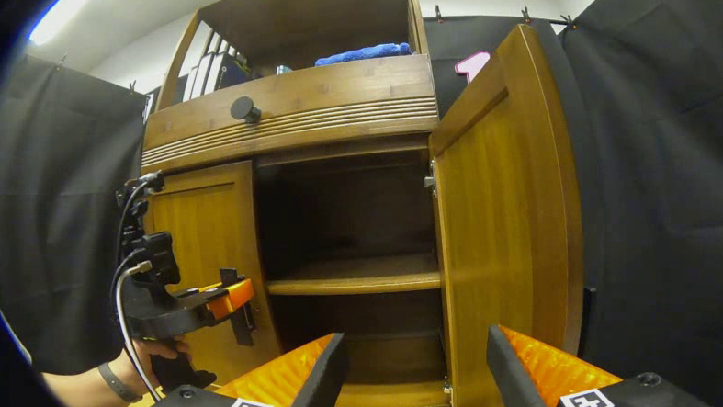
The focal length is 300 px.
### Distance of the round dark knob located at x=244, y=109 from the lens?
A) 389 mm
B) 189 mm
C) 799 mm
A

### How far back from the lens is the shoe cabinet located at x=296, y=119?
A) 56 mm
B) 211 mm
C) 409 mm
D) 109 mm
C

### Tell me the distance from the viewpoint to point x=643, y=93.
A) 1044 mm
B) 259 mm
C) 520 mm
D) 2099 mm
C

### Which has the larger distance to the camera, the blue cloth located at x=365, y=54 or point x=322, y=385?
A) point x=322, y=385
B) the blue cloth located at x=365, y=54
B

